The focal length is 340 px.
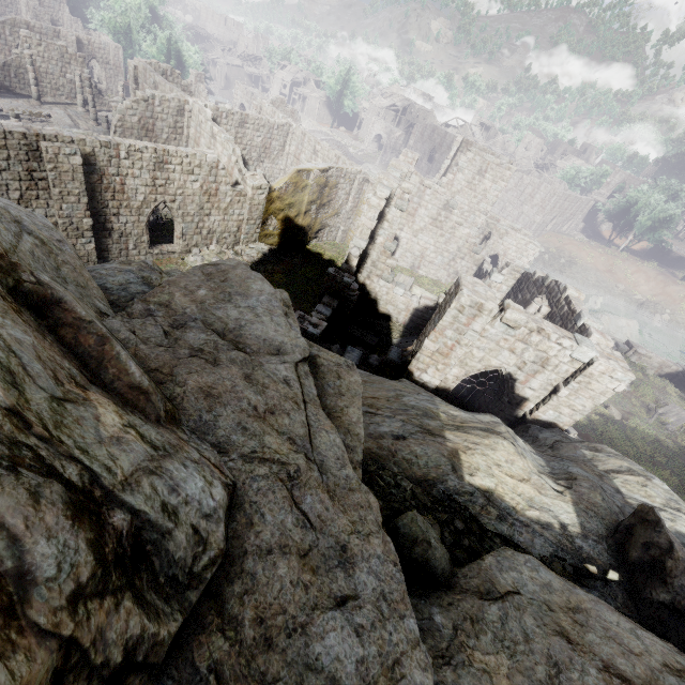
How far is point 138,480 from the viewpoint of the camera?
6.73 feet

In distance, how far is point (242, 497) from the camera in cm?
273

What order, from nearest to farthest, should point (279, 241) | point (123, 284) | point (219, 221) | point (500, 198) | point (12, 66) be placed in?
point (123, 284)
point (219, 221)
point (279, 241)
point (12, 66)
point (500, 198)

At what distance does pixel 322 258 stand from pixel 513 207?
42.1 meters

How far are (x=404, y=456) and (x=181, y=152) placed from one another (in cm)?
1967

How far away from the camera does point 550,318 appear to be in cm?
1466

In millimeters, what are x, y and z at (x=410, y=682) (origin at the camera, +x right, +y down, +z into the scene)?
(451, 2254, 2271)

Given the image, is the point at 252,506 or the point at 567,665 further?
the point at 567,665

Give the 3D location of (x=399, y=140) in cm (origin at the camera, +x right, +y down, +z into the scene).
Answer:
(1163, -4098, 6956)

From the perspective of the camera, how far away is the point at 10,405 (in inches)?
67.4

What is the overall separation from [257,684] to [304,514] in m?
1.03

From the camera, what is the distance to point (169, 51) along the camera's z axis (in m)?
48.1

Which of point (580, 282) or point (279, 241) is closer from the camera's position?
point (279, 241)

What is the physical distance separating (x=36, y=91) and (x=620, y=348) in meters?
57.5

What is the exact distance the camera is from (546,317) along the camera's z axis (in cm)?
1503

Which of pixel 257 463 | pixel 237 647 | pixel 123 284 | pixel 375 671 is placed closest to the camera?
pixel 237 647

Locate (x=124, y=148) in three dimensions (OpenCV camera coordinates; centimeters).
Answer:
(-1042, -930, 1639)

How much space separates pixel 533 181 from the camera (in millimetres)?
51750

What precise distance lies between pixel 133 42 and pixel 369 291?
199 feet

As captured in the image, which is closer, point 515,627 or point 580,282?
point 515,627

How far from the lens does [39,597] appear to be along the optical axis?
1234 millimetres

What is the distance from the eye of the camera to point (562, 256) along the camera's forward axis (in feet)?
176

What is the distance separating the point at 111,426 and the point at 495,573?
4358 millimetres
